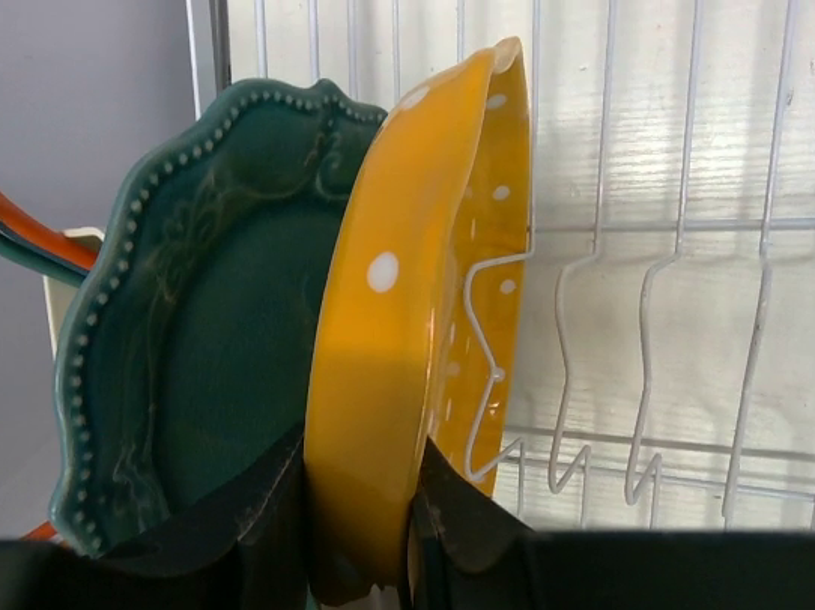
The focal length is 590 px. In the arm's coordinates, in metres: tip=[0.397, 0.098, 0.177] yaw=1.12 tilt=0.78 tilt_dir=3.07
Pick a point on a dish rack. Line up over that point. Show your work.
Dish rack: pixel (689, 226)
Spot straight below the gripper: (484, 352)
Gap right in the image ≈ 0.089 m
Gap up in the image ≈ 0.061 m
Image right, in the arm's axes = (cos(yaw), sin(yaw)) = (cos(1.12), sin(1.12)) = (0.436, 0.900)
Image up, in the arm's axes = (-sin(yaw), cos(yaw)) = (-0.900, 0.436)
Move = gap right · image right + gap up · image up = 0.089 · (0.436, 0.900) + 0.061 · (-0.900, 0.436) = (-0.016, 0.107) m
New position = tip + move = (0.397, 0.098) + (-0.016, 0.107) = (0.381, 0.205) m
Distance to move = √((-0.016)² + 0.107²) = 0.108 m
Lined up before the move (within 0.02 m)? 0.108 ≥ 0.02, so no
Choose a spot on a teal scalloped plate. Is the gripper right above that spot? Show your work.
Teal scalloped plate: pixel (208, 331)
Spot straight below the gripper: (484, 352)
Gap right in the image ≈ -0.048 m
Gap up in the image ≈ 0.025 m
Image right, in the arm's axes = (cos(yaw), sin(yaw)) = (cos(1.12), sin(1.12)) = (0.436, 0.900)
Image up, in the arm's axes = (-sin(yaw), cos(yaw)) = (-0.900, 0.436)
Move = gap right · image right + gap up · image up = -0.048 · (0.436, 0.900) + 0.025 · (-0.900, 0.436) = (-0.043, -0.032) m
New position = tip + move = (0.397, 0.098) + (-0.043, -0.032) = (0.354, 0.066) m
Distance to move = √((-0.043)² + (-0.032)²) = 0.054 m
Lined up (within 0.02 m)? 0.054 ≥ 0.02, so no
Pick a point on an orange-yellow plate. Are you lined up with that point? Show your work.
Orange-yellow plate: pixel (405, 299)
Spot straight below the gripper: (484, 352)
Gap right in the image ≈ 0.024 m (as if seen from straight overhead; perspective puts the point's pixel left of the landing spot)
Gap up in the image ≈ 0.037 m
Image right, in the arm's axes = (cos(yaw), sin(yaw)) = (cos(1.12), sin(1.12)) = (0.436, 0.900)
Image up, in the arm's axes = (-sin(yaw), cos(yaw)) = (-0.900, 0.436)
Move = gap right · image right + gap up · image up = 0.024 · (0.436, 0.900) + 0.037 · (-0.900, 0.436) = (-0.023, 0.038) m
New position = tip + move = (0.397, 0.098) + (-0.023, 0.038) = (0.374, 0.136) m
Distance to move = √((-0.023)² + 0.038²) = 0.044 m
Lined up (within 0.02 m)? 0.044 ≥ 0.02, so no
